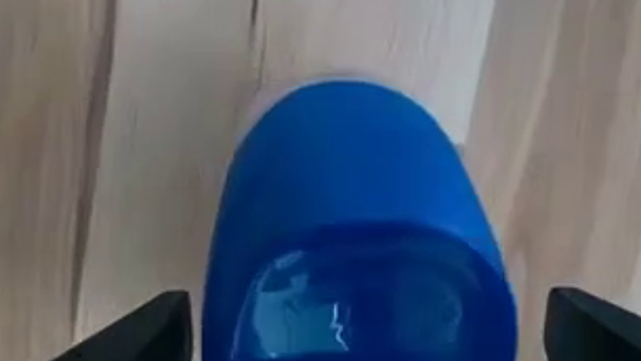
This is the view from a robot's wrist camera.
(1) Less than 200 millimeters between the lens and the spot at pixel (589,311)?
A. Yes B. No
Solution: A
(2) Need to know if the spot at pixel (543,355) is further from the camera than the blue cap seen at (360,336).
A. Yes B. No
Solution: A
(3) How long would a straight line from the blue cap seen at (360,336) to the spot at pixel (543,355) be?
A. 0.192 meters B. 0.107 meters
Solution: B
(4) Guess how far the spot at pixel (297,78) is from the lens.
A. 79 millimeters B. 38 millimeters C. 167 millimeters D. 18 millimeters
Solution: C
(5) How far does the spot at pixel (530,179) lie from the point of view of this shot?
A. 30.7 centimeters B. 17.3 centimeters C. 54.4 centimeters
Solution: B
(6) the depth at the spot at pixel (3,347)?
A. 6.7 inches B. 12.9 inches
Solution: A
